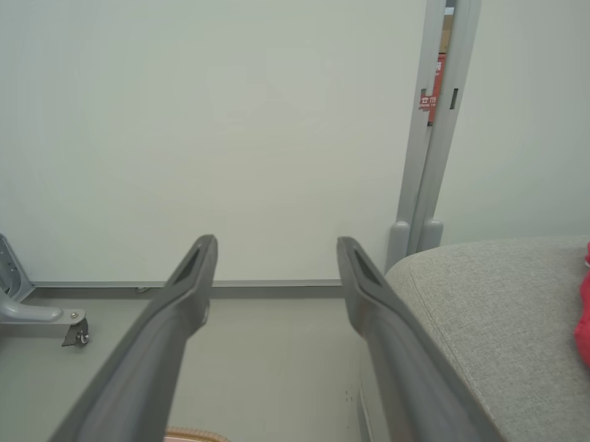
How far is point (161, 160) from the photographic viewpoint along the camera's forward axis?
2.022ft

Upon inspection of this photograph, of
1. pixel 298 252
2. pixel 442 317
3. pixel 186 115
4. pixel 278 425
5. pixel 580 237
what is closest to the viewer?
pixel 442 317

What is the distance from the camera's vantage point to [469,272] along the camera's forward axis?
0.344m

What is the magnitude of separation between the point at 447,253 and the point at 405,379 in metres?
0.370

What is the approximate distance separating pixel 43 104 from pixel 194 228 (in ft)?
1.270

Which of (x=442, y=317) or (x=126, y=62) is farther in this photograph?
(x=126, y=62)

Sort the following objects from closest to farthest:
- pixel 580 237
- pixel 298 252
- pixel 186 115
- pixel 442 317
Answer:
pixel 442 317 → pixel 580 237 → pixel 186 115 → pixel 298 252

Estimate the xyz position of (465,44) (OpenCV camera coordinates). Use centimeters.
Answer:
(28.5, -29.6, 54.2)

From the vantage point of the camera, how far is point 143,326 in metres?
0.068

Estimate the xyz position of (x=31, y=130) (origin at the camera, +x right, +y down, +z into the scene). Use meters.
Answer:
(-0.551, -0.192, 0.581)

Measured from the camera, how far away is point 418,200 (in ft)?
2.203

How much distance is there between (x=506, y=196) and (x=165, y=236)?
0.758 m

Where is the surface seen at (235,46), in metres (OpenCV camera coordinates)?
(-0.104, -0.302, 0.531)

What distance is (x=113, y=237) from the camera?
697mm

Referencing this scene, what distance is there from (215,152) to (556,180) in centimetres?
69.5

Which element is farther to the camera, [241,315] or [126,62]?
[241,315]

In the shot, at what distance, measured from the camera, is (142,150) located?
606 mm

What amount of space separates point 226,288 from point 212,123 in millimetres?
473

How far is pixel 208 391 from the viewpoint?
57.1 cm

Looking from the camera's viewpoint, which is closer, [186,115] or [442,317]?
[442,317]

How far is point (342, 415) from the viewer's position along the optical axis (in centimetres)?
53.1

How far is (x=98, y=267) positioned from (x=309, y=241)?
0.554 meters

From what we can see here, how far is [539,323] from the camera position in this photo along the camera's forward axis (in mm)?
265
